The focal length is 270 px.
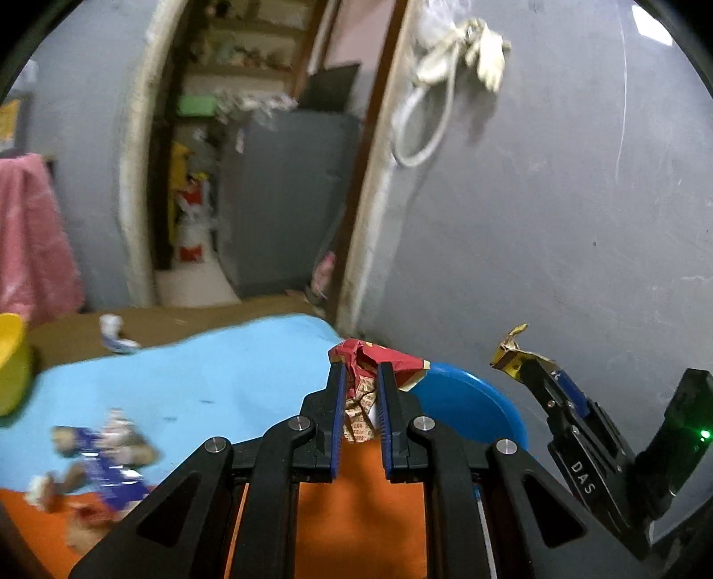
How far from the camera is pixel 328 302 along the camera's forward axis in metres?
1.129

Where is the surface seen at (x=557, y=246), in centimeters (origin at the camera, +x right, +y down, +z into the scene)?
(45.4, -12.1, 49.2)

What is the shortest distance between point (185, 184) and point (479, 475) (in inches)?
64.67

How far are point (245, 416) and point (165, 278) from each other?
137.9cm

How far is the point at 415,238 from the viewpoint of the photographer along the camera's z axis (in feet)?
2.873

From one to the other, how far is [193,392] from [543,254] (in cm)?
69.3

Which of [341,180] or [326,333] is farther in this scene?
[341,180]

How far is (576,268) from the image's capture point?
1.509 feet

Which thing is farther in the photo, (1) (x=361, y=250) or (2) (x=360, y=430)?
(1) (x=361, y=250)

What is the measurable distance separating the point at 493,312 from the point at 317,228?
0.833 meters

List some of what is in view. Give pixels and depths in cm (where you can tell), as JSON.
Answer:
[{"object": "blue basin", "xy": [473, 408], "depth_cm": 43.6}, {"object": "purple wrapper", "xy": [105, 463]}, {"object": "yellow bowl", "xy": [11, 361]}, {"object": "crumpled red wrapper", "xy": [372, 363], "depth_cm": 12.5}, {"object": "white scrap", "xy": [114, 332]}]

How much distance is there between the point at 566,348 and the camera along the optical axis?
0.496m

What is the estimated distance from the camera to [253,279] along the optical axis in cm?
116.7

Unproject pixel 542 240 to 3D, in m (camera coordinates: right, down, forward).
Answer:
(0.431, -0.139, 0.522)

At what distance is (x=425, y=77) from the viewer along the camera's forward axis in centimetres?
52.3

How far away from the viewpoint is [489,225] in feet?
2.099

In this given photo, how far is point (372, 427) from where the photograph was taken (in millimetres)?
115

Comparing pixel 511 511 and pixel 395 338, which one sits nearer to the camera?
pixel 511 511
